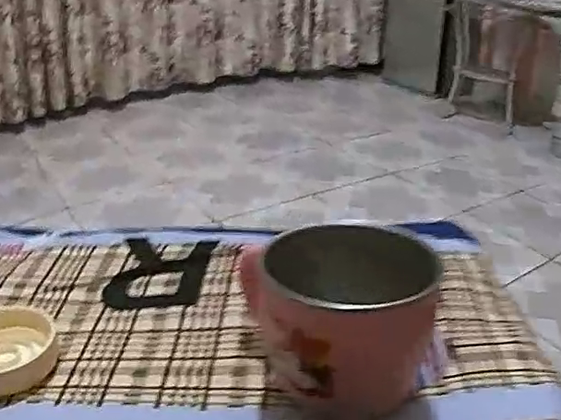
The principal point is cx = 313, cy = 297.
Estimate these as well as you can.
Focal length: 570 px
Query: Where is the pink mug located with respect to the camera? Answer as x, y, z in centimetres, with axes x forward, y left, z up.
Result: (20.9, -1.0, -1.2)
